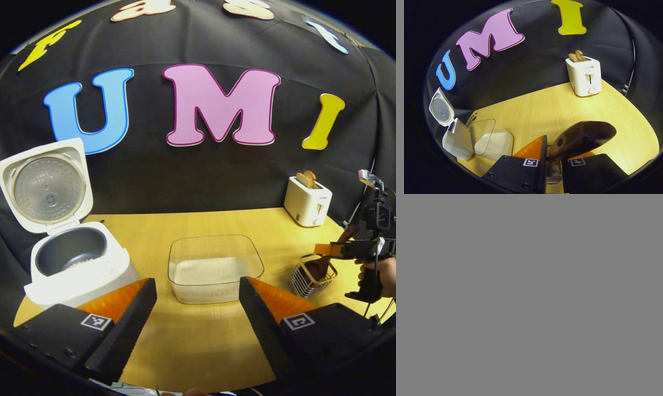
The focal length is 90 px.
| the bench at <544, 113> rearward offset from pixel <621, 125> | 21 centimeters |
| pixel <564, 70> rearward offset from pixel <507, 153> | 22 centimeters |
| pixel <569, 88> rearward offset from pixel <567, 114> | 14 centimeters |
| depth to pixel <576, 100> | 33 centimeters |
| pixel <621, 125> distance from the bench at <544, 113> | 30 centimeters |
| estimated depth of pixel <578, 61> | 32 centimeters |
